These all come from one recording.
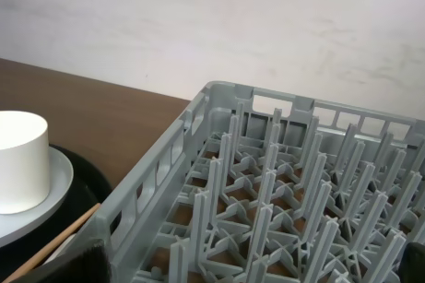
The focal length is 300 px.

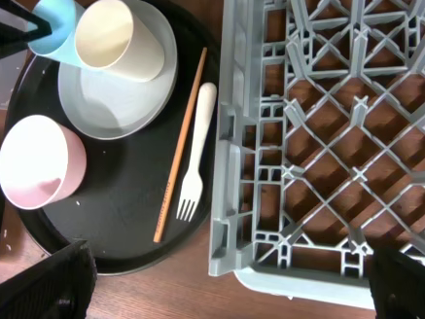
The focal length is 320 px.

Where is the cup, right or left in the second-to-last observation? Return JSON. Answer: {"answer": "left"}
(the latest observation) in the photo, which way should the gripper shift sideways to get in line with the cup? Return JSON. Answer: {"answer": "left"}
